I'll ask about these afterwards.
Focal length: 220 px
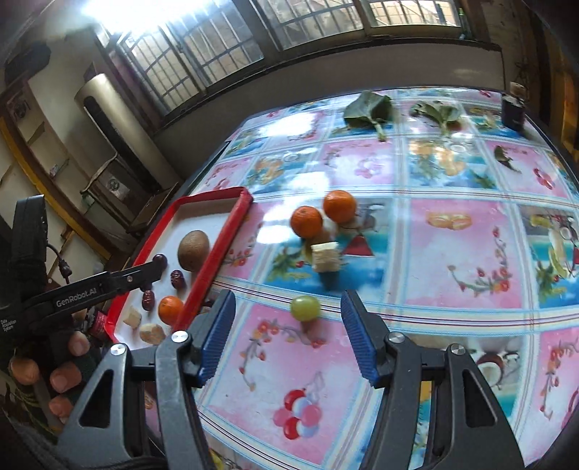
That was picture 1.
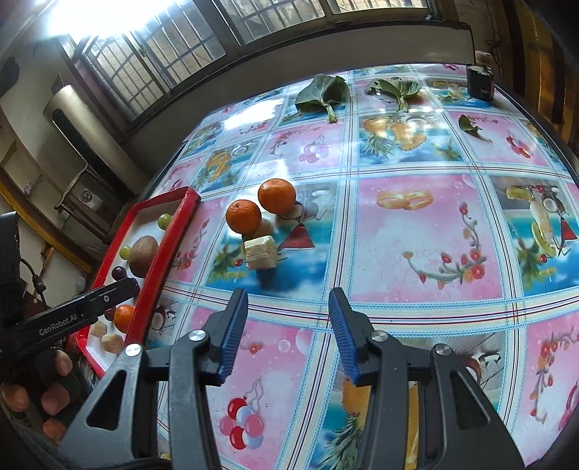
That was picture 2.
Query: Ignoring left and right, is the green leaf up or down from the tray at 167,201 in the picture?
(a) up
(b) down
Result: a
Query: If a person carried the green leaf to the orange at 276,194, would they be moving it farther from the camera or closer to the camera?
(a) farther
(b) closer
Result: b
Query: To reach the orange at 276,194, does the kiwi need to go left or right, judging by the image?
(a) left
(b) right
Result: b
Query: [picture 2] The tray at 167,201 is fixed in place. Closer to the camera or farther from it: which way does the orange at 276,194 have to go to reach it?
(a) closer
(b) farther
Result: b
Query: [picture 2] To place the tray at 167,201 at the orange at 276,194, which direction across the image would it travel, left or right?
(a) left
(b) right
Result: b
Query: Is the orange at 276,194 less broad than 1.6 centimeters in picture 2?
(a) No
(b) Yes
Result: a
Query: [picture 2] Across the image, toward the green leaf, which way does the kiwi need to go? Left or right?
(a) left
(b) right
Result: b
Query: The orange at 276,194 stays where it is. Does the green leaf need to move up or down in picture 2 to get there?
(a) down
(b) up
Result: a
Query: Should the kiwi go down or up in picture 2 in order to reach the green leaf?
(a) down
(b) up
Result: b
